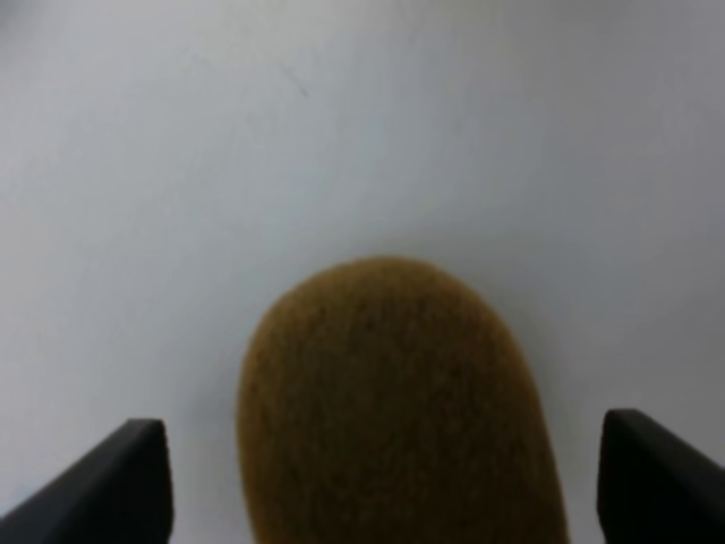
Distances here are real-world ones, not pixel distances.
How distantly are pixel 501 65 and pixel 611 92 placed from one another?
2.4 centimetres

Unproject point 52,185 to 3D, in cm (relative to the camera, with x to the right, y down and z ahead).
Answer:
(-6.1, -1.8, 13.5)

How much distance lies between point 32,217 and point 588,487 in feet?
0.467

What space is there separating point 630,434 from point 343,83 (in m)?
0.081

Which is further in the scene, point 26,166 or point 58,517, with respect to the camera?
point 26,166

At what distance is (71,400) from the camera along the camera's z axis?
151 mm

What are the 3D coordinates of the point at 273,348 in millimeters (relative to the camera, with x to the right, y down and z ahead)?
(-17, 13, 130)

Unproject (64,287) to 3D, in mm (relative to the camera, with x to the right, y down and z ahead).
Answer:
(-62, 2, 142)

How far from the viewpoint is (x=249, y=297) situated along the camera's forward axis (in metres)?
0.147

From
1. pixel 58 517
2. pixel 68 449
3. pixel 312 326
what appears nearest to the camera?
pixel 58 517

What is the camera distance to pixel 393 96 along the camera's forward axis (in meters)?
0.135

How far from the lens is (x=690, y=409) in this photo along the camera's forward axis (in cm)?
16.6

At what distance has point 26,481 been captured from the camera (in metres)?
0.157

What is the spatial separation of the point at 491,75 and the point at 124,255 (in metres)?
0.082

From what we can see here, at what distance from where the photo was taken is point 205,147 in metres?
0.135

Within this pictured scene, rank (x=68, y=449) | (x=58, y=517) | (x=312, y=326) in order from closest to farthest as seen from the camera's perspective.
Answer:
(x=58, y=517), (x=312, y=326), (x=68, y=449)

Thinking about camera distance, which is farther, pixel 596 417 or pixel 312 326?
pixel 596 417

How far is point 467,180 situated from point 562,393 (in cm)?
5.7

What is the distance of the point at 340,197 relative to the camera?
14.1 centimetres

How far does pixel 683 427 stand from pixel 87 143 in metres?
0.149

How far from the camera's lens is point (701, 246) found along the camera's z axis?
152mm

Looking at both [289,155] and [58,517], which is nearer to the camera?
[58,517]

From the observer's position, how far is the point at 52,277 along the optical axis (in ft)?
0.463
